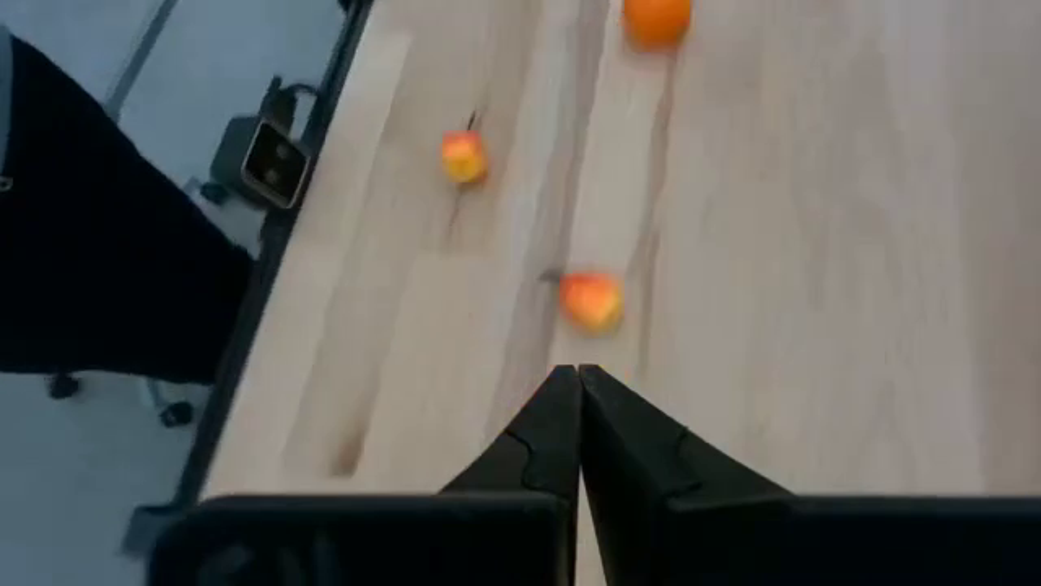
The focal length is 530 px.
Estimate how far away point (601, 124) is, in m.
0.314
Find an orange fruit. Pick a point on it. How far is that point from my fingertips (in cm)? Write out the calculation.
Where the fingertips would meet: pixel (574, 385), depth: about 10.9 cm
Orange fruit: pixel (653, 34), depth: about 31.3 cm
Ahead = object depth - fingertip depth = 31.3 - 10.9 = 20.4 cm
Right of the fingertips: about 6.7 cm
Down from the fingertips: about -17.5 cm
Total distance = sqrt(ahead^2 + right^2 + down^2) = sqrt(20.4^2 + 6.7^2 + (-17.5)^2) = 27.7 cm
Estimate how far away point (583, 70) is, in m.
0.332
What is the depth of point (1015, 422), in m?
0.216
